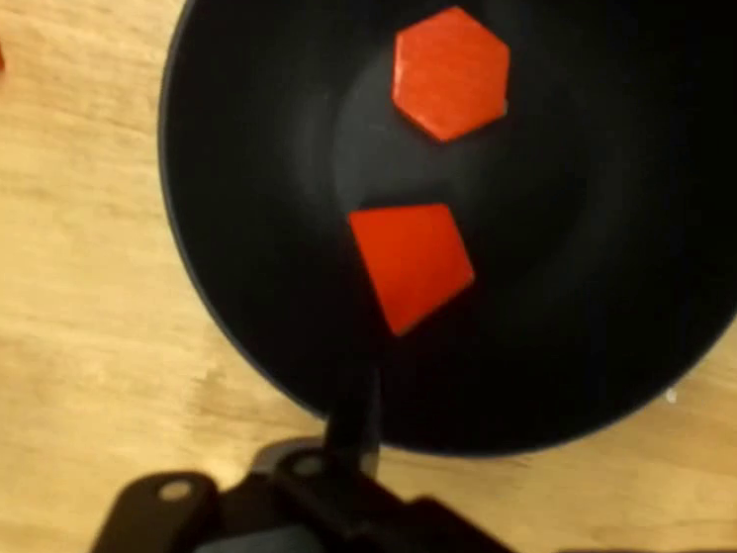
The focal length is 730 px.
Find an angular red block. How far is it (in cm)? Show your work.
Position in the image: (411, 242)
Endpoints: (396, 207), (435, 309)
Apparent size = √((435 - 396)² + (309 - 207)²) = 109 px
Real size ≈ 3.9 cm
Depth = focal length · real size / apparent size = 730 · 3.9 / 109 = 26.1 cm
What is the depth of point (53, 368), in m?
0.270
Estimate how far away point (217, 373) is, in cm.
27.4
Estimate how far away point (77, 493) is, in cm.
28.2
